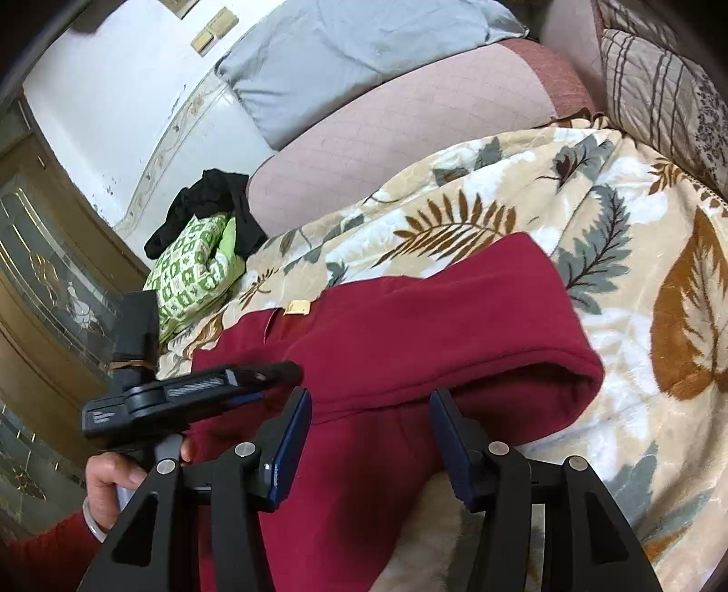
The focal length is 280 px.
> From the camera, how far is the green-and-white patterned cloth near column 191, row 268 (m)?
0.513 metres
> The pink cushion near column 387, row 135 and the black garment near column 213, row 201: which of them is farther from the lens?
The black garment
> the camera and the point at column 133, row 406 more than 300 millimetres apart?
No
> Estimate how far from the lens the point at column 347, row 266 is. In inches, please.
14.3 inches
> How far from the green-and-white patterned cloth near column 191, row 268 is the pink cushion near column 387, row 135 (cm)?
47.1 centimetres
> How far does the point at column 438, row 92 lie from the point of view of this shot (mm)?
323 millimetres
